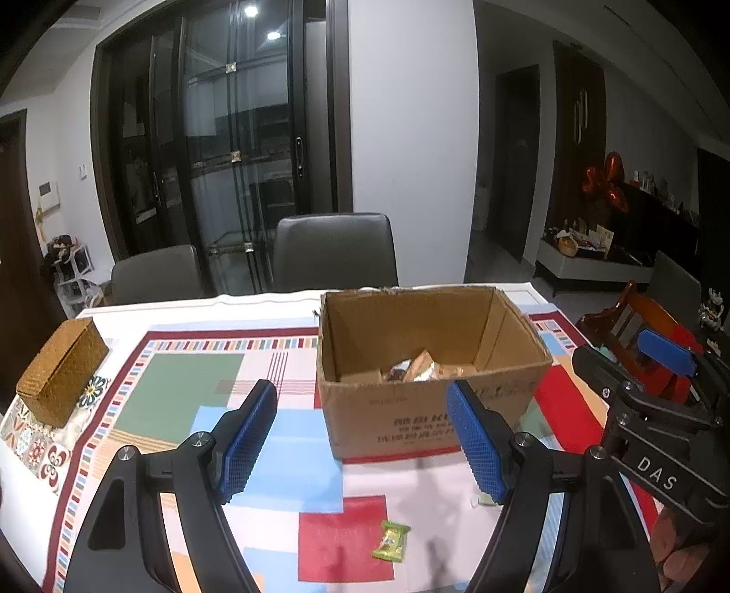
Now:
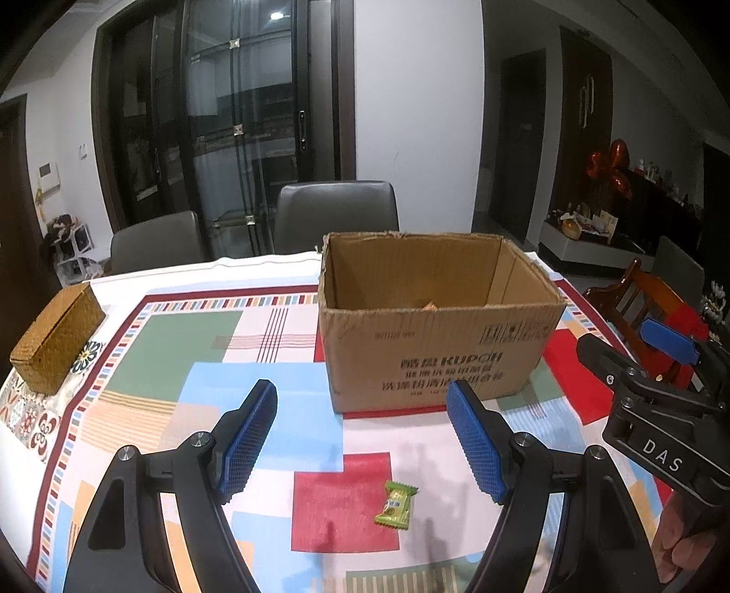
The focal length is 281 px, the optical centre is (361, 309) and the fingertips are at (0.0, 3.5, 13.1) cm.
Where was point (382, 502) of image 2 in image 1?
[379, 539]
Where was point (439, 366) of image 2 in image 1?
[430, 422]
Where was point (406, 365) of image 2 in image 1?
[399, 423]
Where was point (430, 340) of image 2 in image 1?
[420, 403]
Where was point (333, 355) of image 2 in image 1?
[331, 417]
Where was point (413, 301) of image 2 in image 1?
[407, 349]
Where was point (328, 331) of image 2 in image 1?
[327, 400]
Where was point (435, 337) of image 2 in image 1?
[425, 400]
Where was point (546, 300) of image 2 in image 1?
[533, 359]
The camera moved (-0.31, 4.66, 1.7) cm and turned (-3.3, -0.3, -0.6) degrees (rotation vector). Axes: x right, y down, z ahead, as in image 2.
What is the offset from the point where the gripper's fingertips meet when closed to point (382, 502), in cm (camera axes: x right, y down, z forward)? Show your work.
In image 1: (379, 539)
Lens distortion: too large to triangulate
Estimated depth: about 21.8 cm
Right of the camera: about 2.0 cm
Down from the camera: about 18.0 cm
From the fingertips = (right, down, depth) - fingertips = (2.0, 18.0, 21.8) - (0.0, 3.5, 13.1) = (2.0, 14.5, 8.7) cm
Would closing now pinch that exact spot? no
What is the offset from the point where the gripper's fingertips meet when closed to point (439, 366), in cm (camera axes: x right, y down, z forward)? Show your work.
In image 1: (430, 422)
Lens distortion: too large to triangulate
Estimated depth: about 25.2 cm
Right of the camera: about 7.3 cm
Down from the camera: about 5.3 cm
From the fingertips = (right, down, depth) - fingertips = (7.3, 5.3, 25.2) - (0.0, 3.5, 13.1) = (7.3, 1.8, 12.1) cm
Would closing now pinch that exact spot? no
